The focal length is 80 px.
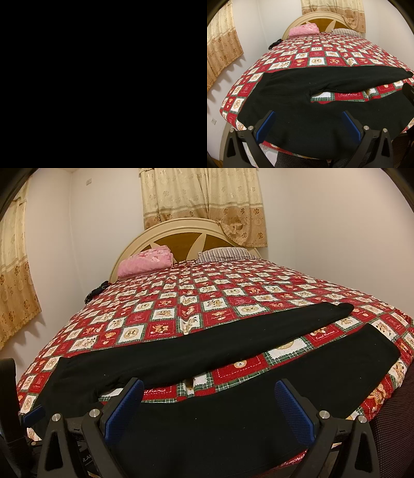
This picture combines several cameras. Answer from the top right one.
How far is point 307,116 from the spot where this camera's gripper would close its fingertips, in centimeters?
5.2

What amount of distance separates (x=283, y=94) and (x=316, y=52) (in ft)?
1.155

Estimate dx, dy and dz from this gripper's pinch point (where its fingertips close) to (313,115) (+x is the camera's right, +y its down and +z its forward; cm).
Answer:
(1.1, 2.7, 4.2)

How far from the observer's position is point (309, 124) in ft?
0.519

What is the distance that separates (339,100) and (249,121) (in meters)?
0.273

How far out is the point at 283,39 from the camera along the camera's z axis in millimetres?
1607

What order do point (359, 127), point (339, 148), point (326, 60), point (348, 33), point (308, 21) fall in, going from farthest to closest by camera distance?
point (308, 21)
point (348, 33)
point (326, 60)
point (339, 148)
point (359, 127)

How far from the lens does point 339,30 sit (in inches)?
45.87

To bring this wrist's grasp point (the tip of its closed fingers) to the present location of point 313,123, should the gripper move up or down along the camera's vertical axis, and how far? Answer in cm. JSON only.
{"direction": "down", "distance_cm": 4.1}

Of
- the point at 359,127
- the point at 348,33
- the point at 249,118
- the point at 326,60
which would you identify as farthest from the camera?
the point at 348,33

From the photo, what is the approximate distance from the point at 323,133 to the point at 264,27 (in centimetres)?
237.5

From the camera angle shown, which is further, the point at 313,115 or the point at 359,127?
the point at 313,115

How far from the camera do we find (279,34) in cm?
152.2

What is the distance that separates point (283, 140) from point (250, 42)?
1853 millimetres

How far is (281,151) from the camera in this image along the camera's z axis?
13.3 centimetres

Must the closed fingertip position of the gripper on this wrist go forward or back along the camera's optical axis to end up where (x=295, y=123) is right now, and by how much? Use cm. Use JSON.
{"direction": "forward", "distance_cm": 3.4}

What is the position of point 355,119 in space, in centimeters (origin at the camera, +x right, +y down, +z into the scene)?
(5.6, 3.8, 7.7)

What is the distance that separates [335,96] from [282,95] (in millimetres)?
156

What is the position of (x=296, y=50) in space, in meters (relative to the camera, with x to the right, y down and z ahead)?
(-0.097, -0.305, 0.574)

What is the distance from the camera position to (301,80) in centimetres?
27.8

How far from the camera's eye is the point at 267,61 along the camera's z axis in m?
0.510

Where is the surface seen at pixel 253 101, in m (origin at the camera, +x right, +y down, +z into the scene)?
(-0.193, 0.046, 0.229)

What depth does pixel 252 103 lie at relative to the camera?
224 mm

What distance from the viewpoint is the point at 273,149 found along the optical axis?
0.444 ft

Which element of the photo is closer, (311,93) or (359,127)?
(359,127)

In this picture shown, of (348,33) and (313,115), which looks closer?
(313,115)

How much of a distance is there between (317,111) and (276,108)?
111 mm
